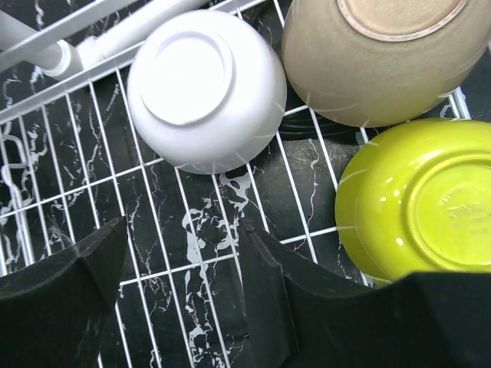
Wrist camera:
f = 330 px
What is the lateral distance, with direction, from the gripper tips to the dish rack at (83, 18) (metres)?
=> 0.06 metres left, more or less.
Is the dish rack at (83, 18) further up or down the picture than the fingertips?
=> The dish rack at (83, 18) is further up in the picture.
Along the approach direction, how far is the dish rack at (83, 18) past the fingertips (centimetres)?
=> That'd be 14 centimetres.
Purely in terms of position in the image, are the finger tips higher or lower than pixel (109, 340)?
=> The finger tips are higher in the image.
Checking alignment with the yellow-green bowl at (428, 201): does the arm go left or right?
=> Right.
